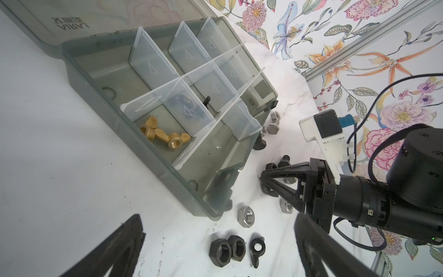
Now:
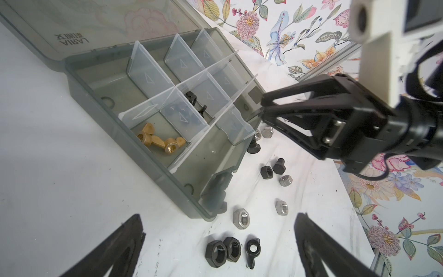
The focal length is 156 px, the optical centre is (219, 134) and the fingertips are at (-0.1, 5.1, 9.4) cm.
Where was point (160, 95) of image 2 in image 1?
[164, 87]
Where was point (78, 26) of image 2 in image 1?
[77, 12]
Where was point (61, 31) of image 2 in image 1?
[59, 15]
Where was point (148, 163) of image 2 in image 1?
[152, 158]
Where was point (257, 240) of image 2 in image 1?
[262, 238]
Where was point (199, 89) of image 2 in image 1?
[204, 82]
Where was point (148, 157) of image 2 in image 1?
[151, 152]
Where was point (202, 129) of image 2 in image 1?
[208, 123]
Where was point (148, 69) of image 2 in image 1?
[152, 58]
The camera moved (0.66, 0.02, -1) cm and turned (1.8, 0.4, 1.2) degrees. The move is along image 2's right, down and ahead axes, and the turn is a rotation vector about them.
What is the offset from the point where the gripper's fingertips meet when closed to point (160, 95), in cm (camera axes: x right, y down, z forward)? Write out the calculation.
In image 1: (164, 87)
Lens distortion: small
Without the rotation = (164, 87) rotated by (-1.8, -0.4, -1.2) degrees = (162, 93)
Shift in x = 162 - 160 = 2 px, too small to triangulate
Depth by eye: about 17.0 cm
Right of the camera: about -6.5 cm
Down from the camera: about -3.9 cm
Offset = (right, down, depth) - fingertips = (-6.5, -3.9, 17.0) - (-0.1, 5.1, 9.4) = (-6.4, -9.0, 7.6) cm
Would closing now pinch that exact spot? no
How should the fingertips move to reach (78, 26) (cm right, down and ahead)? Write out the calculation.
In image 1: (77, 12)
Lens distortion: small
Without the rotation = (77, 12) rotated by (-1.8, -0.4, -1.2) degrees = (76, 22)
Shift in y = 22 - 26 = -4 px, too small to triangulate
Depth by eye: about 18.6 cm
Right of the camera: about -16.9 cm
Down from the camera: about -12.0 cm
Offset = (right, down, depth) - fingertips = (-16.9, -12.0, 18.6) - (-0.1, 5.1, 9.4) = (-16.8, -17.1, 9.2) cm
Would closing now pinch that exact spot? no
